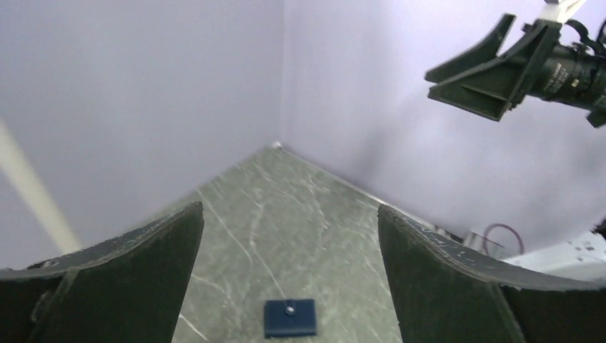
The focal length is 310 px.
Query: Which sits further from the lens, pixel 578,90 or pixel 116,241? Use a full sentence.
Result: Of the two, pixel 116,241 and pixel 578,90, the farther is pixel 578,90.
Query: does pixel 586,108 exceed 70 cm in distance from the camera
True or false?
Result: false
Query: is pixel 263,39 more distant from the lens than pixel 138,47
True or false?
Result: true
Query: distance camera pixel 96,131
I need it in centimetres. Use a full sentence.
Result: Along the camera's viewing axis, pixel 96,131 is 62.6 cm out.
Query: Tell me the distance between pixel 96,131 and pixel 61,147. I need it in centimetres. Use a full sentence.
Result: The distance of pixel 96,131 from pixel 61,147 is about 6.6 cm.
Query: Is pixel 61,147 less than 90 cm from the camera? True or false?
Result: true
